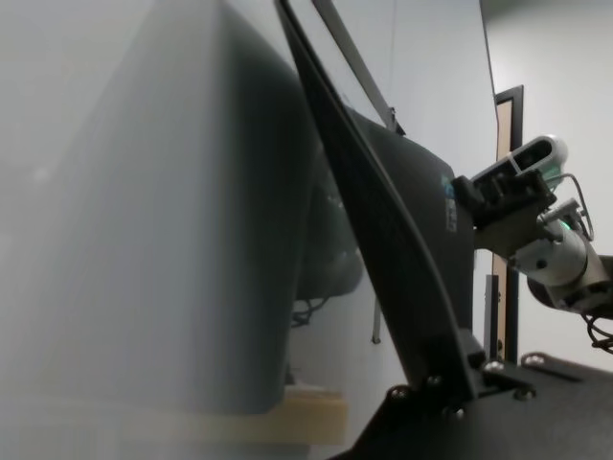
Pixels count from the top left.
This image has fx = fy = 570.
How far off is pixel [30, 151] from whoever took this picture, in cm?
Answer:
13.4
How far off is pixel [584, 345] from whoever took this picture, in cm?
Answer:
205.9
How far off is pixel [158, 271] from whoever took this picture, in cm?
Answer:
17.7
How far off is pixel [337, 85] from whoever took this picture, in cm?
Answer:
31.7
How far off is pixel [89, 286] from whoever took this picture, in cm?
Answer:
15.1
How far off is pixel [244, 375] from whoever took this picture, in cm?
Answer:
22.6
